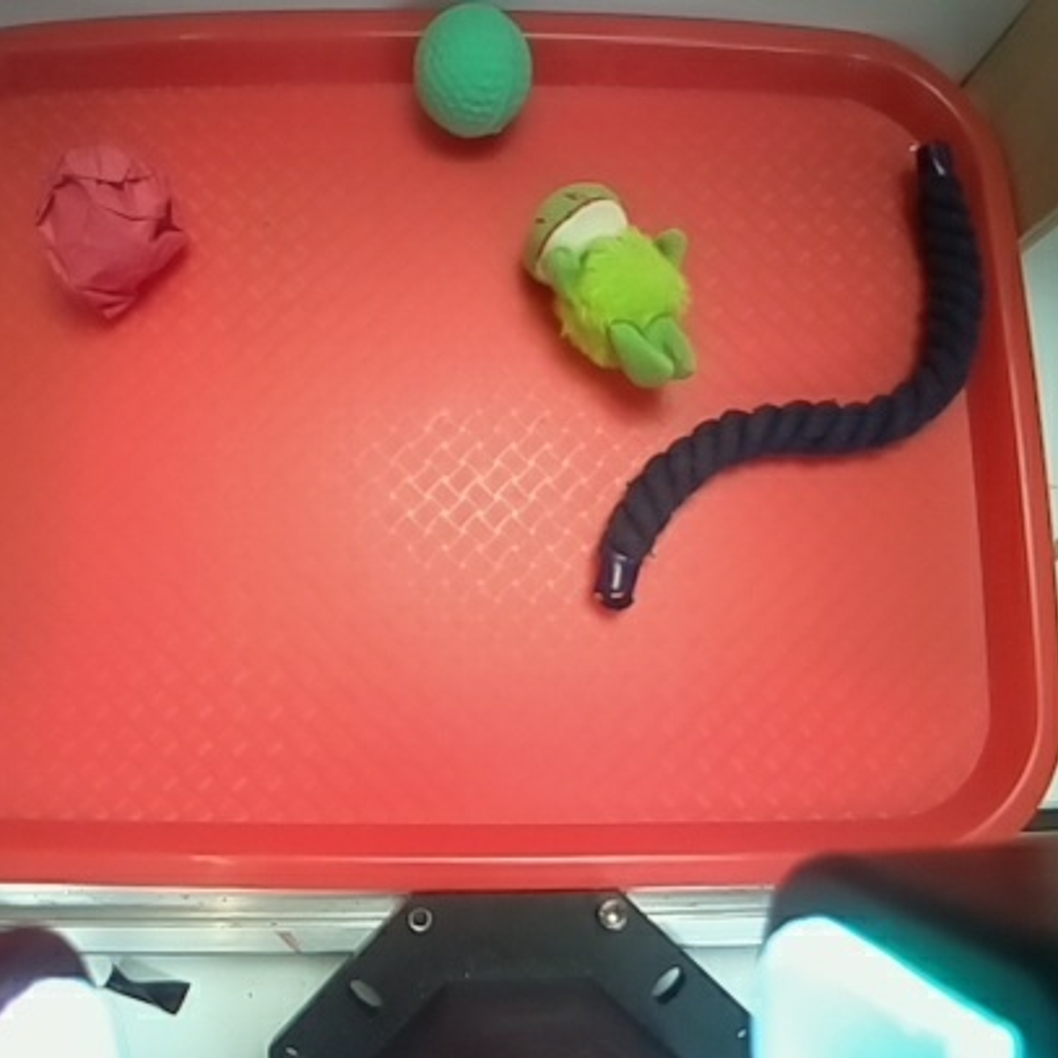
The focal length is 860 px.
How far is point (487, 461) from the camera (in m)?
0.299
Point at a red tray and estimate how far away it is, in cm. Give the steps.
Pixel: (339, 755)
Opposite edges: (438, 136), (438, 885)
Size in the image = 885 − 136 = 749 px
Actual size ≈ 26.4 cm
Distance from the camera = focal length × actual size / size in the image = 860 × 26.4 / 749 = 30.3 cm
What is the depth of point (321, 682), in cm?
29.2
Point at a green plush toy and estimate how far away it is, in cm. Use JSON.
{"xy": [614, 276], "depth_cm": 27.6}
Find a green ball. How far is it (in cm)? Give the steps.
Pixel: (471, 63)
Opposite edges: (414, 70), (531, 70)
Size in the image = 531 − 414 = 117 px
Actual size ≈ 4.1 cm
Distance from the camera = focal length × actual size / size in the image = 860 × 4.1 / 117 = 30.1 cm
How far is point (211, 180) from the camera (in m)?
0.303
